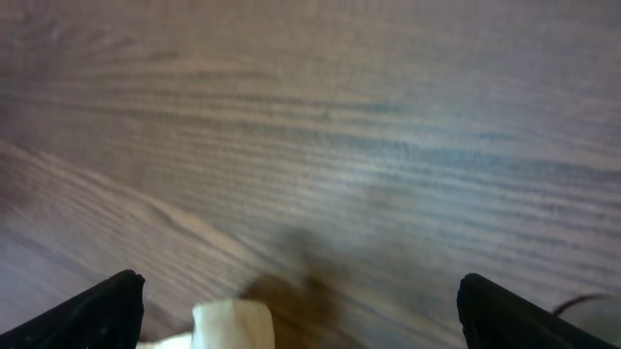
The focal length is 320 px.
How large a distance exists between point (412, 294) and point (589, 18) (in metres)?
0.20

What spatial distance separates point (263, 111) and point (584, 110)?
204mm

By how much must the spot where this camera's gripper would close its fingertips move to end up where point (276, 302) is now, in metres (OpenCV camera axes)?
(-0.021, 0.053, 0.118)

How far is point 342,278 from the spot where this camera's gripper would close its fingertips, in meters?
0.12

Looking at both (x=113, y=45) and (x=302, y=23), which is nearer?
(x=302, y=23)

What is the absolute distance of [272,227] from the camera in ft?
0.72

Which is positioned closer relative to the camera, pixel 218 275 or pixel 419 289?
pixel 419 289

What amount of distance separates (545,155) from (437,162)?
0.202 feet

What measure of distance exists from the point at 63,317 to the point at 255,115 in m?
0.19

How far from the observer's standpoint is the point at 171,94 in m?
0.26

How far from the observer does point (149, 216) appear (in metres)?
0.24

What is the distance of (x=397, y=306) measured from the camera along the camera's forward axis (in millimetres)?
194

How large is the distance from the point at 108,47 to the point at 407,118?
0.27 metres

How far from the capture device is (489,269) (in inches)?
7.28

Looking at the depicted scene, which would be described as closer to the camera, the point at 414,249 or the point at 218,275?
the point at 414,249

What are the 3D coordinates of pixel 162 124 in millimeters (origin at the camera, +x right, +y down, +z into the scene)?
(-118, -39, 254)

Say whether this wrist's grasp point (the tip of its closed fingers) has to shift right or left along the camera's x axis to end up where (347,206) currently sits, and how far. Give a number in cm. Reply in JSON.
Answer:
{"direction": "right", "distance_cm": 2.7}

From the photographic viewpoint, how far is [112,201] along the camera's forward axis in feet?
0.84

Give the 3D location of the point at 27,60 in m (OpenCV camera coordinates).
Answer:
(-0.270, -0.109, 0.300)

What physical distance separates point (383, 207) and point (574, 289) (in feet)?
0.37

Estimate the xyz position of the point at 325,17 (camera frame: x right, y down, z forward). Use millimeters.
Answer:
(13, -115, 233)

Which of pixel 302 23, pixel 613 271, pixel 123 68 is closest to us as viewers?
pixel 613 271

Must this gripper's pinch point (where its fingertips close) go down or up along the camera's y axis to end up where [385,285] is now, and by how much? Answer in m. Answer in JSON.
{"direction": "down", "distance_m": 0.036}

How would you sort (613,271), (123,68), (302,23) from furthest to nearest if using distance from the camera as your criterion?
1. (123,68)
2. (302,23)
3. (613,271)

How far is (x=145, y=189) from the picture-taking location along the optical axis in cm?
25.0

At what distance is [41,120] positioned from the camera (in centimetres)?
28.6

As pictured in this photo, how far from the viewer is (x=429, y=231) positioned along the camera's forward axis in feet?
0.64
